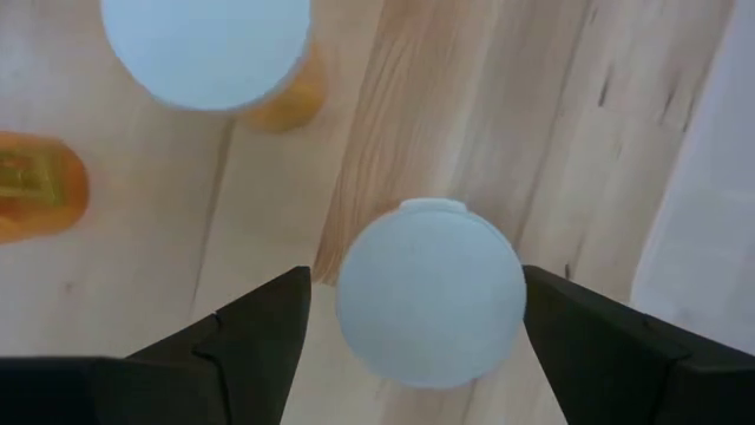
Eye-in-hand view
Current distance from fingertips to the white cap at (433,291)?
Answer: 0.022 metres.
